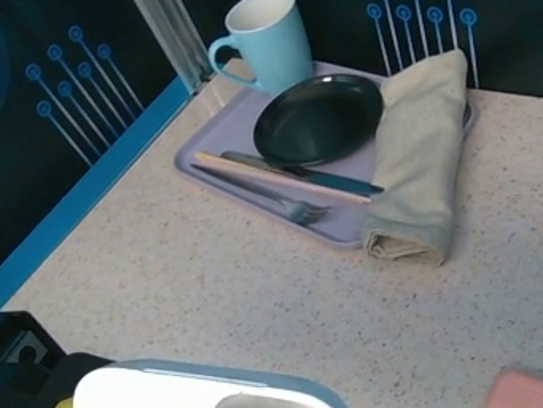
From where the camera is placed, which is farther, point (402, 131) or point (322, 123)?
point (322, 123)

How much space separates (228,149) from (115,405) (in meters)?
0.641

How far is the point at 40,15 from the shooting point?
787 millimetres

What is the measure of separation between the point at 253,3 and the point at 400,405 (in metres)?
0.503

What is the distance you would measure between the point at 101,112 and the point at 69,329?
1.072ft

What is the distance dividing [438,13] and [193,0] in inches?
14.18

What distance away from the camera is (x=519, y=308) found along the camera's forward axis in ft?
1.568

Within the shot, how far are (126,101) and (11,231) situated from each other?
0.759 ft

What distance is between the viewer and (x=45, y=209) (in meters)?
0.832

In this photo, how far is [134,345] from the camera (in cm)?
60.7

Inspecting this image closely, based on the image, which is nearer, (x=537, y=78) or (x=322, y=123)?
(x=537, y=78)

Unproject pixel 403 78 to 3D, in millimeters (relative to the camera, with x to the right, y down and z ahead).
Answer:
(143, -134, 679)

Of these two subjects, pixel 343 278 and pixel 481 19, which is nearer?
pixel 343 278

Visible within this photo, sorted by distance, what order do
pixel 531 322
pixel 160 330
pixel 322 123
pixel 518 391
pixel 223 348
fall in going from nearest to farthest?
pixel 518 391, pixel 531 322, pixel 223 348, pixel 160 330, pixel 322 123

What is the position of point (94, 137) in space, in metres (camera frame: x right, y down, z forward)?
(-0.230, -0.084, 0.869)

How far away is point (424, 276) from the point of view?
1.752 ft

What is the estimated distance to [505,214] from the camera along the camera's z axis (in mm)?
547

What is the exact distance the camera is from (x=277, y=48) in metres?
0.734

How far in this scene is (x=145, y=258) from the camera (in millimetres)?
686

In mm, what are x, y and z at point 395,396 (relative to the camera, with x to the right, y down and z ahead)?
(96, 149, 466)

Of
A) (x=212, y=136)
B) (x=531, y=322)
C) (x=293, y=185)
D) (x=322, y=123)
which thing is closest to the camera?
(x=531, y=322)

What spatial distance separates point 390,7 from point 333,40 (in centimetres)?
10.1

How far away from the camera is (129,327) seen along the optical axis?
62.5 cm
